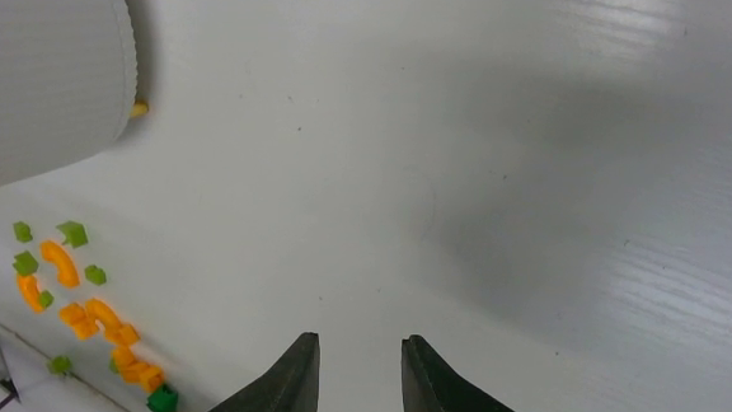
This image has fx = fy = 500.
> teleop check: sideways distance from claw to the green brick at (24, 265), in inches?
Left by 12.0 in.
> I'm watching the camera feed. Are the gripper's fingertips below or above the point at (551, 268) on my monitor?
Below.
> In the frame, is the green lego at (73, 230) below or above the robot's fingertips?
Above.
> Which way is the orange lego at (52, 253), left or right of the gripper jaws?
Left.
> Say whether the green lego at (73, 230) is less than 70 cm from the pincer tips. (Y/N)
Y.
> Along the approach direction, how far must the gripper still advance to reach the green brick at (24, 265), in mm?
Roughly 218 mm.
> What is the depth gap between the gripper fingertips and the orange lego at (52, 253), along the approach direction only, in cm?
Roughly 20.3 cm.
